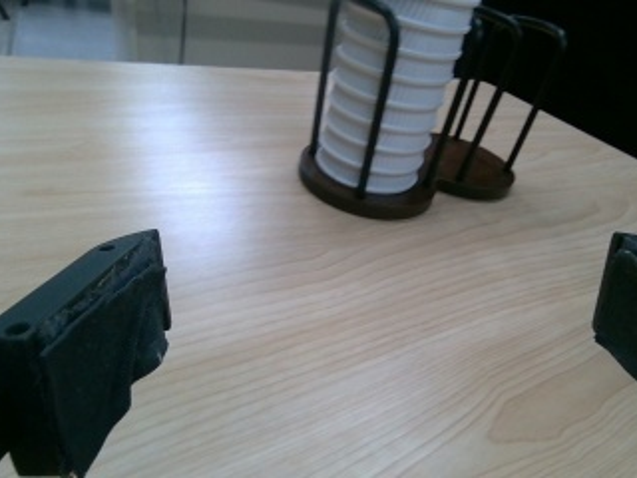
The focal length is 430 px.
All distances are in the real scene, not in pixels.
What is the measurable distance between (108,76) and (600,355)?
45.7 centimetres

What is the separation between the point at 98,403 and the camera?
0.068m

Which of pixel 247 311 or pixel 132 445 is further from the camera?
pixel 247 311

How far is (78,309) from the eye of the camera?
64mm

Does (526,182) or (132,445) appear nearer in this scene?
(132,445)

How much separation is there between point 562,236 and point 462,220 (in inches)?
3.30

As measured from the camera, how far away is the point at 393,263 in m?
0.261

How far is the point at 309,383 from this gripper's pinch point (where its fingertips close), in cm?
9.1

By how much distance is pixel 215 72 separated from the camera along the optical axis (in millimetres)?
486

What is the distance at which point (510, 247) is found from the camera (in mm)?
301

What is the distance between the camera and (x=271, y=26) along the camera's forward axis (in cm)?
154.4

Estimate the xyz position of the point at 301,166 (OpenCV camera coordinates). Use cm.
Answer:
(-1.2, -5.4, 32.1)

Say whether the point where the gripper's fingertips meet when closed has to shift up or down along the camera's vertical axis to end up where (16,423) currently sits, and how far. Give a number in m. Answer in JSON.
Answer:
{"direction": "down", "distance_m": 0.017}

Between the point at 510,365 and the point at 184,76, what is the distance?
41.1 centimetres

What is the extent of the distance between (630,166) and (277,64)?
4.511 feet

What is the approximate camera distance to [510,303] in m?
0.251

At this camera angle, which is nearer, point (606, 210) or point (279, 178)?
point (279, 178)

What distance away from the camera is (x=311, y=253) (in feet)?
0.838

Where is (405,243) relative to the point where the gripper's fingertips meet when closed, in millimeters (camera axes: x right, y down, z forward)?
(43, -4, 169)

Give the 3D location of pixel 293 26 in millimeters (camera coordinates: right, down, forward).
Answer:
(-89, -774, 1577)

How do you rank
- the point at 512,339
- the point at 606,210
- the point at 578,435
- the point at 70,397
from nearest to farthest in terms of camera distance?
the point at 70,397 → the point at 578,435 → the point at 512,339 → the point at 606,210

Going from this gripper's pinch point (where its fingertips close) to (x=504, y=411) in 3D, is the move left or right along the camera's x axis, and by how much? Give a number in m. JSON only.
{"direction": "right", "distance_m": 0.069}

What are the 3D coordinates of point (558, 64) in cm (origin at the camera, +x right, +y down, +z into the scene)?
(19.1, -13.9, 33.4)

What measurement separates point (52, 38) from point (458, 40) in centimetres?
285.2

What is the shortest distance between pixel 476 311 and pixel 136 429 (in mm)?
177

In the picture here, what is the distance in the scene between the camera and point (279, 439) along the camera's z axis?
0.531ft

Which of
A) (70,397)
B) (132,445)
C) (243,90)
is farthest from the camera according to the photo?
(243,90)
